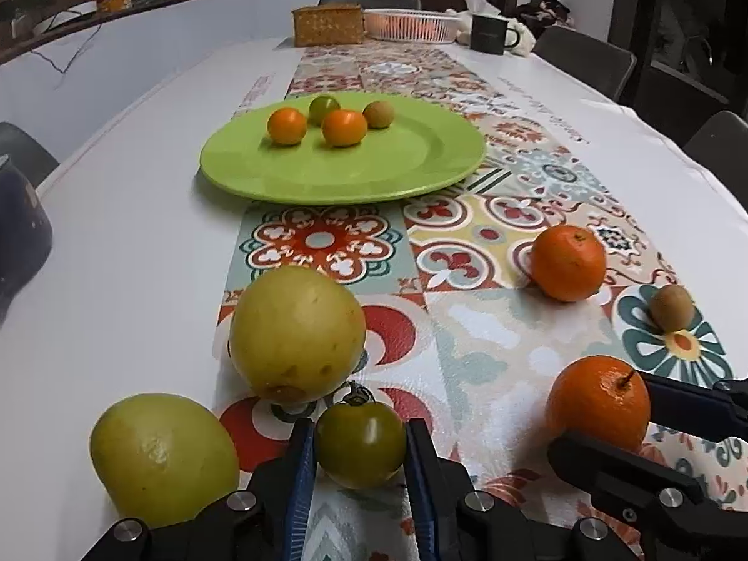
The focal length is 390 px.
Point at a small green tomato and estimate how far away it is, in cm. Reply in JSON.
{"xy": [361, 453], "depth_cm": 10.8}
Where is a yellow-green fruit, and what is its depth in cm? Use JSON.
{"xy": [164, 458], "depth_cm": 8.8}
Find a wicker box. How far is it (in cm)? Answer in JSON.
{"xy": [328, 26], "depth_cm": 64.7}
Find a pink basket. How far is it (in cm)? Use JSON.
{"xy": [411, 24], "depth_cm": 67.4}
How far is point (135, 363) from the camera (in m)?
0.159
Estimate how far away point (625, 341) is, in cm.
16.2
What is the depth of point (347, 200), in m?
0.198
